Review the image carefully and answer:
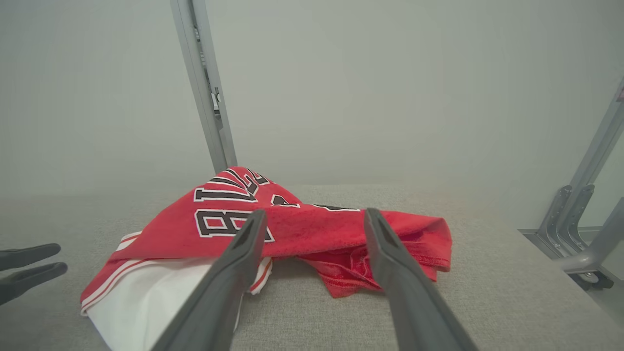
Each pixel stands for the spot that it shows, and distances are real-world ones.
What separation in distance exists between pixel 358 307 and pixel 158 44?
686mm

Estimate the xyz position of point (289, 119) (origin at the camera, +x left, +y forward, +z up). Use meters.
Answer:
(0.050, 0.635, 0.150)

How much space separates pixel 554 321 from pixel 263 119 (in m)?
0.62

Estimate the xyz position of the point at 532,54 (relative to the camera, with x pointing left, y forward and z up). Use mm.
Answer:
(-504, 509, 276)

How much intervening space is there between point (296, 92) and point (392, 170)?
1.116 ft

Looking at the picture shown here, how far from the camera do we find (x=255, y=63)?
576mm

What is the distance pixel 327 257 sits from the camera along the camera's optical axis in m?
0.22

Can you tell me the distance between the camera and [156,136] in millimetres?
672

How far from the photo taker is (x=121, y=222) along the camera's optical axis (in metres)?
0.33

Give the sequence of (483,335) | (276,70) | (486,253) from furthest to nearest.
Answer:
(276,70)
(486,253)
(483,335)

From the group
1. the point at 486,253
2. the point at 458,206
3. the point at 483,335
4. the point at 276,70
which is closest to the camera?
the point at 483,335

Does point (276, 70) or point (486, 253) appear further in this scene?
point (276, 70)

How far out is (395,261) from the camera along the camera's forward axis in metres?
0.07

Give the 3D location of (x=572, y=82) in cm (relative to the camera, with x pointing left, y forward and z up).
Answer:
(-62.1, 52.4, 22.4)

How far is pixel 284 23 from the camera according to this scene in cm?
53.1

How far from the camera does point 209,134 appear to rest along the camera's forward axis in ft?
2.19

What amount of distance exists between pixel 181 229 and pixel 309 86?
0.48m

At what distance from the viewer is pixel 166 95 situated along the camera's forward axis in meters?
0.62

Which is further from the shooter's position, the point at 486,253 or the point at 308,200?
the point at 308,200

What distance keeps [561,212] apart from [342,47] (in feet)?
2.64

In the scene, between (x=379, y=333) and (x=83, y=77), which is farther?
(x=83, y=77)

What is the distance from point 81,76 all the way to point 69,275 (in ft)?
2.02

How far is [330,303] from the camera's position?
20.8 centimetres
